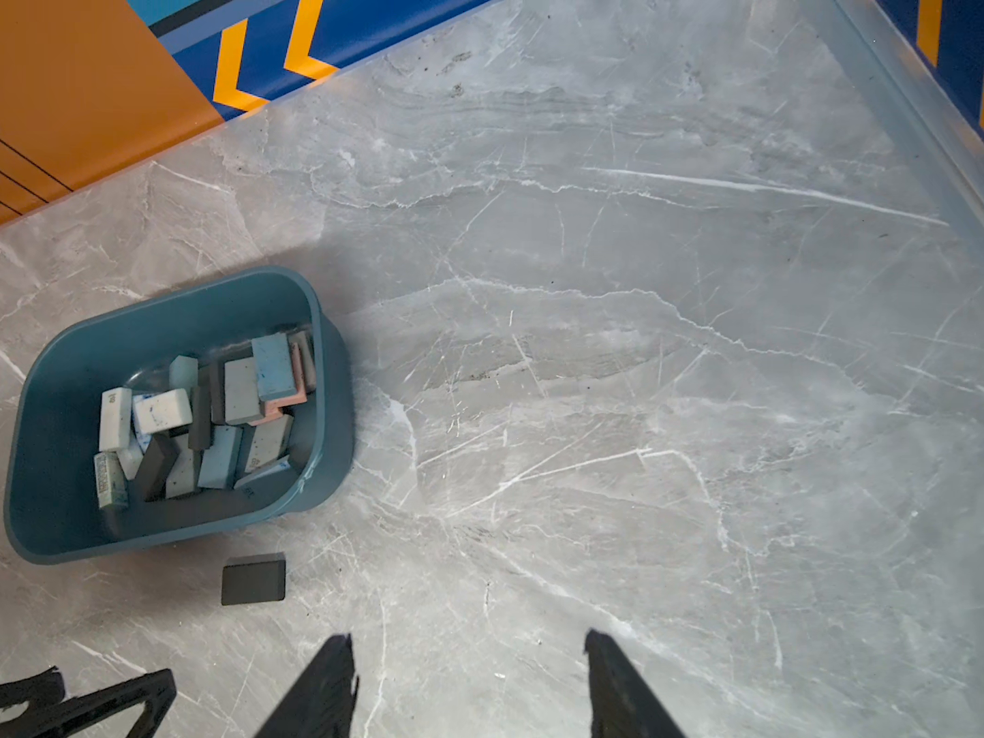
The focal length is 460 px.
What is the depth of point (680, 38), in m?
0.37
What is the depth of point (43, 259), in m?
0.48
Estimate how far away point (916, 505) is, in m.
0.26
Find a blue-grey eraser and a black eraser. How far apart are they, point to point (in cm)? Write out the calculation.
Blue-grey eraser: at (272, 359), depth ≈ 33.3 cm
Black eraser: at (254, 574), depth ≈ 32.3 cm
Gap in the image plane ≈ 14.2 cm
Depth gap = 33.3 - 32.3 = 1.0 cm
Straight-line distance = √(gap in the image plane² + depth gap²) = √(14.2² + 1.0²) = 14.2 cm
